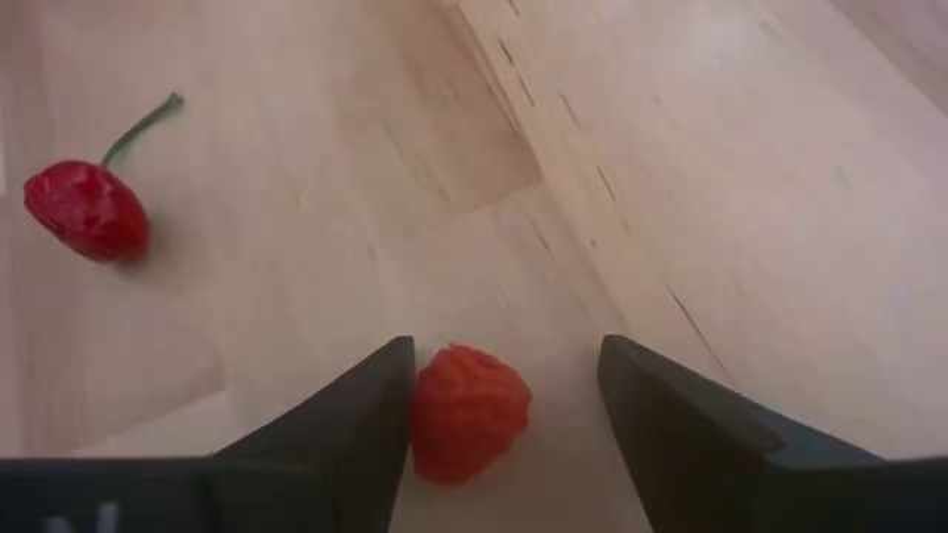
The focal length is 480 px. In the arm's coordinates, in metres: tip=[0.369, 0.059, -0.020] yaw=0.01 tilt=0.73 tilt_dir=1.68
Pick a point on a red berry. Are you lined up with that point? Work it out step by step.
Red berry: pixel (470, 412)
Spot straight below the gripper: (516, 352)
Error right in the picture ≈ -0.009 m
Error up in the picture ≈ -0.014 m
Picture right, in the arm's axes = (cos(yaw), sin(yaw)) = (cos(0.01), sin(0.01)) = (1.000, 0.010)
Picture up, in the arm's axes = (-sin(yaw), cos(yaw)) = (-0.010, 1.000)
Move = error right × picture right + error up × picture up = -0.009 × (1.000, 0.010) + (-0.014) × (-0.010, 1.000) = (-0.009, -0.014) m
Goal = tip + move = (0.369, 0.059) + (-0.009, -0.014) = (0.360, 0.045) m
Distance to move = √((-0.009)² + (-0.014)²) = 0.017 m
Lined up (within 0.02 m)? 0.017 < 0.02, so yes
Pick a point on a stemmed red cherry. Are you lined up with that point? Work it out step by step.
Stemmed red cherry: pixel (88, 209)
Spot straight below the gripper: (516, 352)
Error right in the picture ≈ -0.095 m
Error up in the picture ≈ 0.028 m
Picture right, in the arm's axes = (cos(yaw), sin(yaw)) = (cos(0.01), sin(0.01)) = (1.000, 0.010)
Picture up, in the arm's axes = (-sin(yaw), cos(yaw)) = (-0.010, 1.000)
Move = error right × picture right + error up × picture up = -0.095 × (1.000, 0.010) + 0.028 × (-0.010, 1.000) = (-0.095, 0.027) m
Goal = tip + move = (0.369, 0.059) + (-0.095, 0.027) = (0.274, 0.086) m
Distance to move = √((-0.095)² + 0.027²) = 0.099 m
Lined up (within 0.02 m)? 0.099 ≥ 0.02, so no
